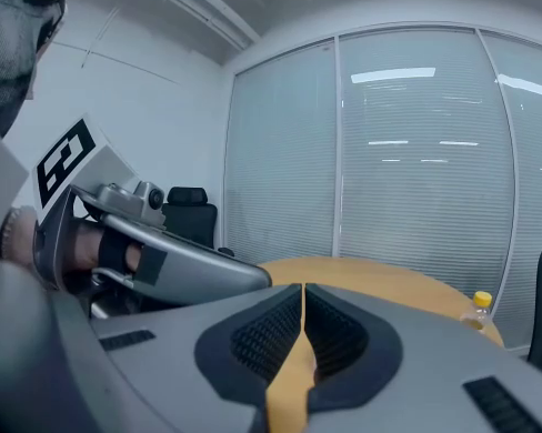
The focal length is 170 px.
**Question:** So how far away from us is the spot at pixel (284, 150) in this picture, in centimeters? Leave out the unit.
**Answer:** 118.5

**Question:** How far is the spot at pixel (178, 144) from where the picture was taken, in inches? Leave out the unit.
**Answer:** 56.8

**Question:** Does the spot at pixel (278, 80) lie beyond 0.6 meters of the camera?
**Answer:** yes

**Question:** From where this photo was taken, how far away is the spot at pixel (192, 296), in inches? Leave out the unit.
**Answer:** 3.7

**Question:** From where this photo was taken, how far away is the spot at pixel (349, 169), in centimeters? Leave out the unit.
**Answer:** 92.3

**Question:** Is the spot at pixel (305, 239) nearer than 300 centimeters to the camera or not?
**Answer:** yes

